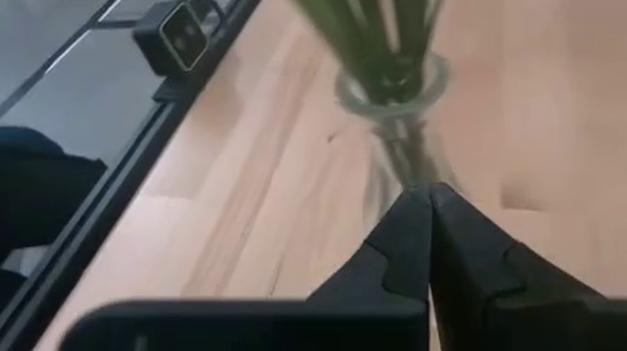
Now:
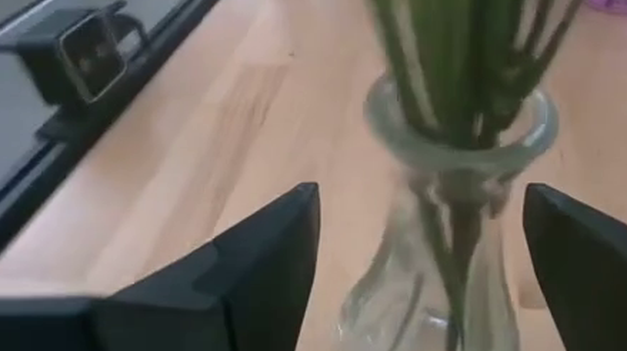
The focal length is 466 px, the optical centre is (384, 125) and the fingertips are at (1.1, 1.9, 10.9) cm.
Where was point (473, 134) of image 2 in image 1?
[401, 90]
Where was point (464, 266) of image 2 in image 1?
[416, 178]
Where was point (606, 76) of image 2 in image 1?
[620, 14]
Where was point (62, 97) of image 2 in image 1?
[167, 69]
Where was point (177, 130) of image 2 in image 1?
[251, 88]
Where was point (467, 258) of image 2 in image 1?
[418, 172]
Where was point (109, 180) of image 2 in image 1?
[205, 130]
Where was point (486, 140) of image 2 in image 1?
[411, 93]
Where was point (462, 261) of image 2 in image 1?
[415, 176]
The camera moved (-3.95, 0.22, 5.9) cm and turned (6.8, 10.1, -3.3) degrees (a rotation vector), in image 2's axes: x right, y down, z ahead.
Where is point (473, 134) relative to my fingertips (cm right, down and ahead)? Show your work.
In image 1: (401, 90)
Lens distortion: small
Without the rotation = (401, 90) rotated by (-6.8, -10.1, 3.3) degrees = (319, 144)
Parallax in x = 319 - 473 = -154 px
Pixels from centre = 319 - 384 = -65 px
Depth = (focal length * move right - pixels from centre * move ahead) / parallax = (466 * (-3.95) - (-65) * 5.9) / (-154) = (-1840.7 - (-383.5)) / (-154) = -1457.2 / (-154) = 9.5 cm
Right of the camera = (x - centre x) * depth / focal length = (473 - 384) * 9.5 / 466 = 1.8 cm
Down from the camera = (y - centre y) * depth / focal length = (134 - 125) * 9.5 / 466 = 0.2 cm
Offset = (right, down, depth) - fingertips = (1.8, 0.2, 9.5) - (1.1, 1.9, 10.9) = (0.7, -1.7, -1.4) cm
Is that point where the fingertips would close? no
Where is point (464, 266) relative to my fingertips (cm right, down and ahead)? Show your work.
In image 1: (416, 178)
Lens distortion: small
Without the rotation = (416, 178) rotated by (-6.8, -10.1, 3.3) degrees = (329, 235)
Parallax in x = 329 - 464 = -135 px
Pixels from centre = 329 - 384 = -55 px
Depth = (focal length * move right - pixels from centre * move ahead) / parallax = (466 * (-3.95) - (-55) * 5.9) / (-135) = (-1840.7 - (-324.5)) / (-135) = -1516.2 / (-135) = 11.2 cm
Right of the camera = (x - centre x) * depth / focal length = (464 - 384) * 11.2 / 466 = 1.9 cm
Down from the camera = (y - centre y) * depth / focal length = (266 - 125) * 11.2 / 466 = 3.4 cm
Offset = (right, down, depth) - fingertips = (1.9, 3.4, 11.2) - (1.1, 1.9, 10.9) = (0.8, 1.5, 0.3) cm
Is that point where the fingertips would close? maybe
